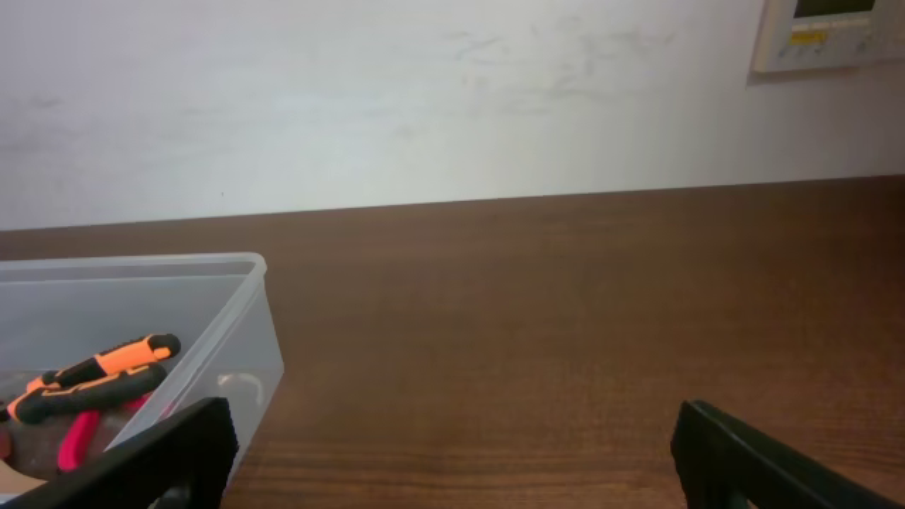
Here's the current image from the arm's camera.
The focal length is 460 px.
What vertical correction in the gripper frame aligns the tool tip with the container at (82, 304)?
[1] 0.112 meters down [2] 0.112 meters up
[1] 0.112 meters down
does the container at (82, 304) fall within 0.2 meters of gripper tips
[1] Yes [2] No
[2] No
